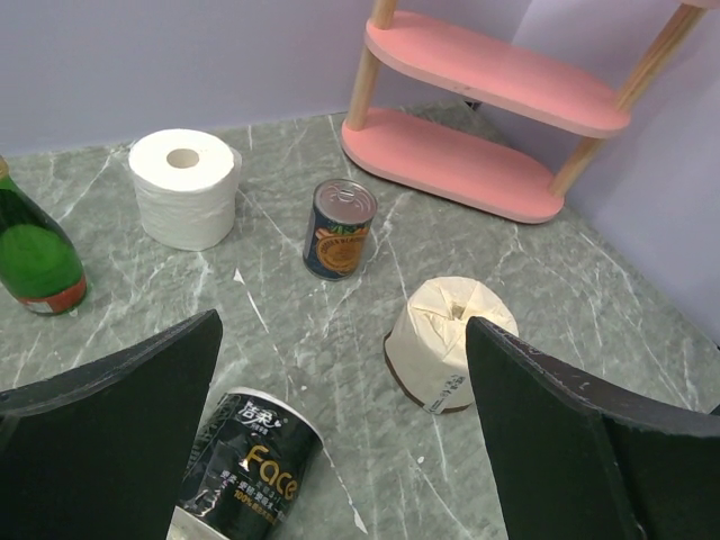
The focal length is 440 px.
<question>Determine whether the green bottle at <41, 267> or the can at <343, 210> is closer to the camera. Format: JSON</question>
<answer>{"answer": "green bottle"}</answer>
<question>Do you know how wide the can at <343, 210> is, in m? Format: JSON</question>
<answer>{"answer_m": 0.069}</answer>
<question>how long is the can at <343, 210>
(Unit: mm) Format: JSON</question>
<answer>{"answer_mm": 124}</answer>
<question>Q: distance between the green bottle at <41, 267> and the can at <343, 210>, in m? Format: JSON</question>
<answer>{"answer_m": 0.299}</answer>
